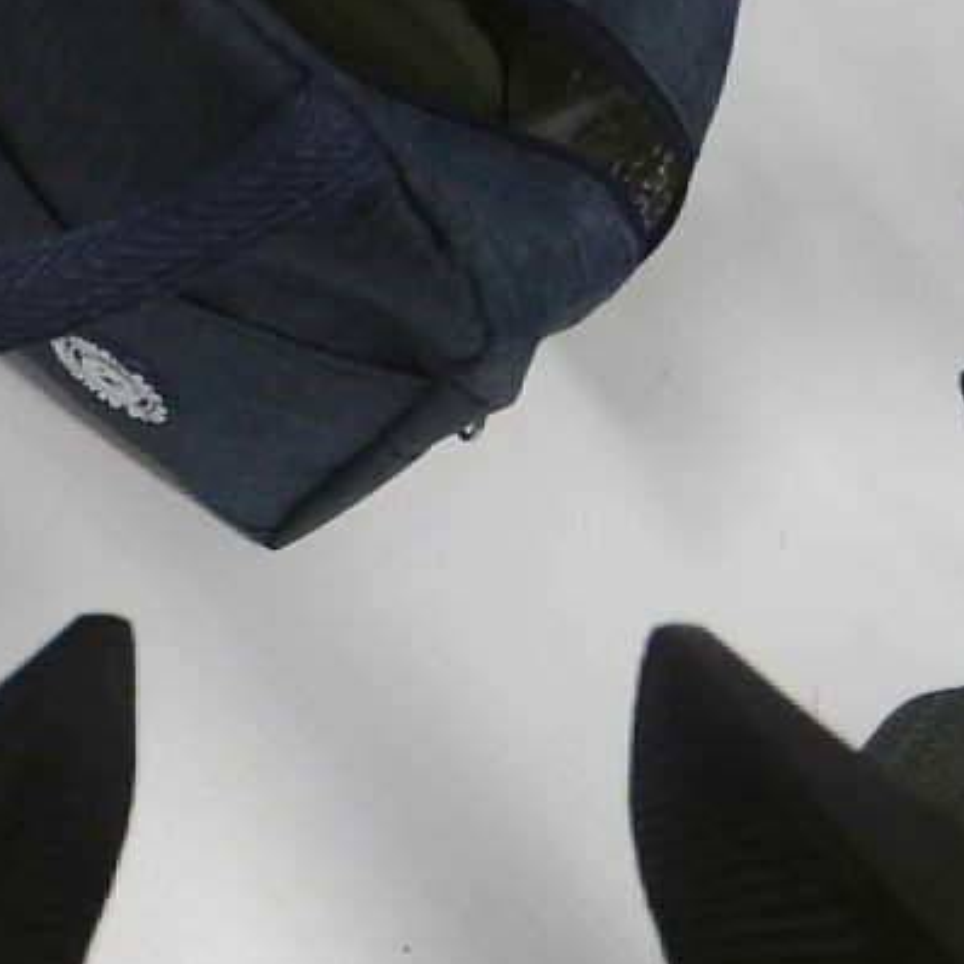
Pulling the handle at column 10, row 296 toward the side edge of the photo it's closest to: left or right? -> left
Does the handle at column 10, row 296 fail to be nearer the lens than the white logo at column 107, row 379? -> no
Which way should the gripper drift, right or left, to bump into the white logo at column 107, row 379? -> left
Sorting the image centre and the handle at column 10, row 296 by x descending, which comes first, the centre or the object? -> the centre
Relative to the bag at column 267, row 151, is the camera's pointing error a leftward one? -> no
